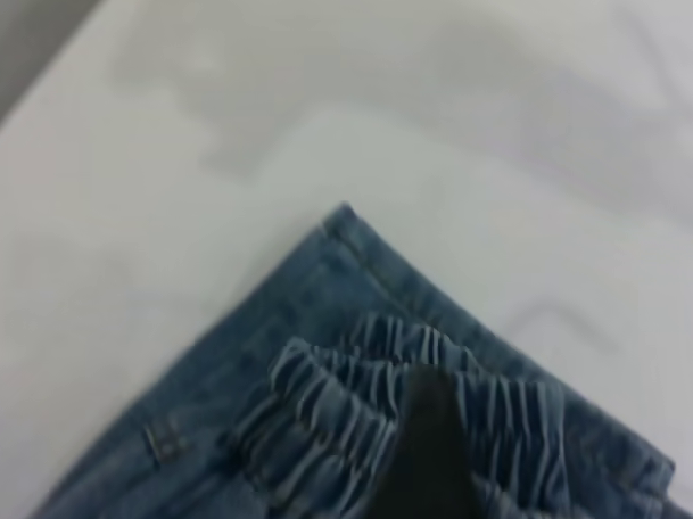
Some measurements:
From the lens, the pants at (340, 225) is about 12.6 inches away.
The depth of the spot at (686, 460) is 11.5 inches.
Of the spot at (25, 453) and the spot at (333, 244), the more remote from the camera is the spot at (333, 244).
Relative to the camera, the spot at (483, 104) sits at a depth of 13.9 inches.
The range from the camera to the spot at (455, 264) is 12.5 inches.
